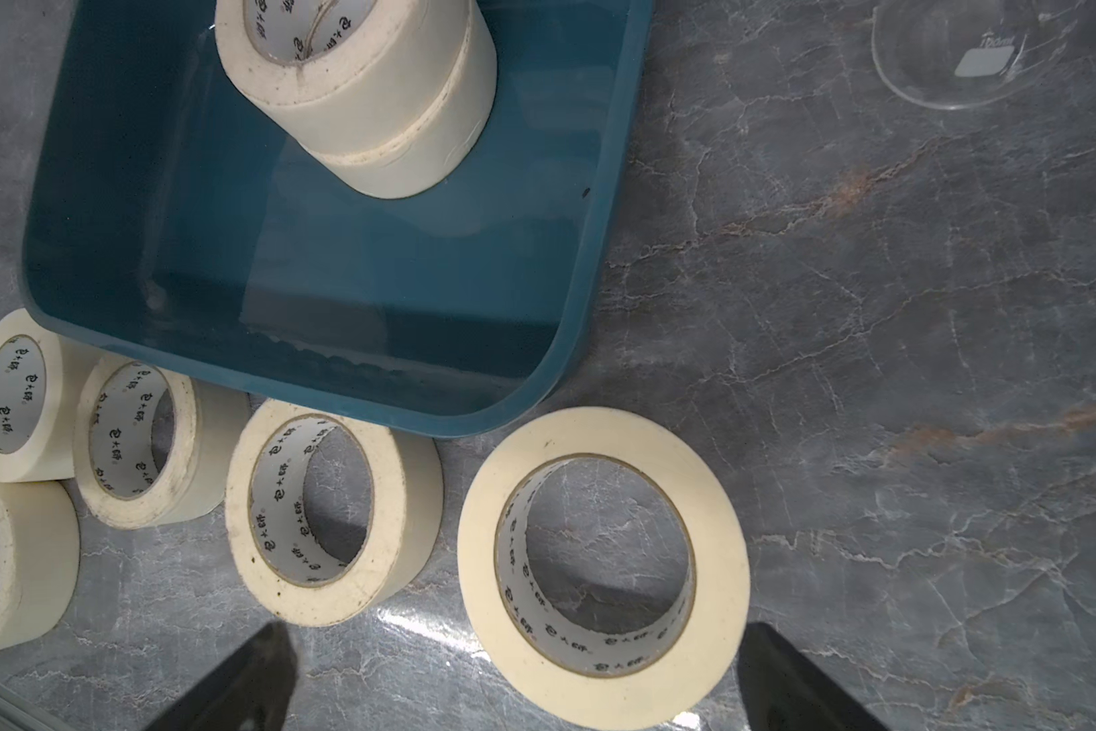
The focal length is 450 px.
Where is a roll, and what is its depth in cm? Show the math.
Location: (606, 680)
Edge pixels: (473, 626), (733, 511)
Size in the image = √((733 - 473)² + (626 - 511)²) = 284 px
Physical size ≈ 11.3 cm
Distance from the camera = focal length × physical size / size in the image = 450 × 11.3 / 284 = 17.9 cm
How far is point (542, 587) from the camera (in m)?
0.22
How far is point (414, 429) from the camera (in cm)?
16.9
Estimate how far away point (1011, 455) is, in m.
0.17
